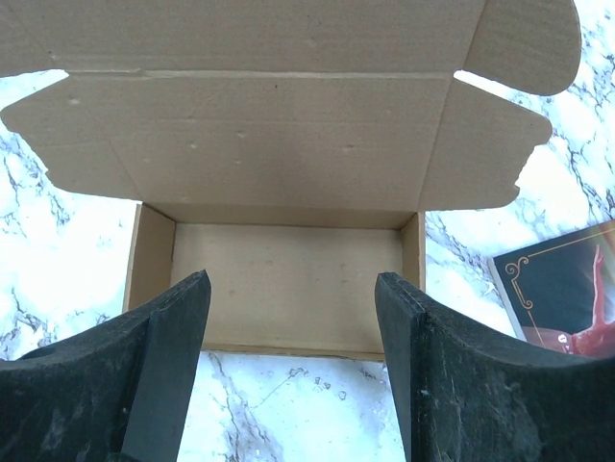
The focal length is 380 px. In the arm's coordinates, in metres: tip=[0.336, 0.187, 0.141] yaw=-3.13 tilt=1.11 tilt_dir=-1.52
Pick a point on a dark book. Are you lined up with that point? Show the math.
Dark book: at (555, 283)
Where the gripper would land if lowered straight down: (309, 297)
Offset right in the picture: about 0.166 m
Offset up in the picture: about 0.007 m
Picture right, in the arm's axes = (cos(yaw), sin(yaw)) = (cos(-3.13), sin(-3.13)) = (-1.000, -0.012)
Picture up, in the arm's axes = (-sin(yaw), cos(yaw)) = (0.012, -1.000)
Move = offset right * picture right + offset up * picture up = 0.166 * (-1.000, -0.012) + 0.007 * (0.012, -1.000) = (-0.166, -0.009) m
Target = tip + move = (0.336, 0.187) + (-0.166, -0.009) = (0.170, 0.178) m
Length of the move = sqrt((-0.166)^2 + (-0.009)^2) = 0.166 m
Lined up (within 0.02 m)? 0.166 >= 0.02, so no
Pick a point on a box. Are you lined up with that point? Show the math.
Box: at (284, 135)
Where the gripper would land if lowered straight down: (309, 297)
Offset right in the picture: about -0.006 m
Offset up in the picture: about 0.073 m
Picture right, in the arm's axes = (cos(yaw), sin(yaw)) = (cos(-3.13), sin(-3.13)) = (-1.000, -0.012)
Picture up, in the arm's axes = (-sin(yaw), cos(yaw)) = (0.012, -1.000)
Move = offset right * picture right + offset up * picture up = -0.006 * (-1.000, -0.012) + 0.073 * (0.012, -1.000) = (0.007, -0.073) m
Target = tip + move = (0.336, 0.187) + (0.007, -0.073) = (0.343, 0.114) m
Length of the move = sqrt(0.007^2 + (-0.073)^2) = 0.073 m
Lined up (within 0.02 m)? 0.073 >= 0.02, so no
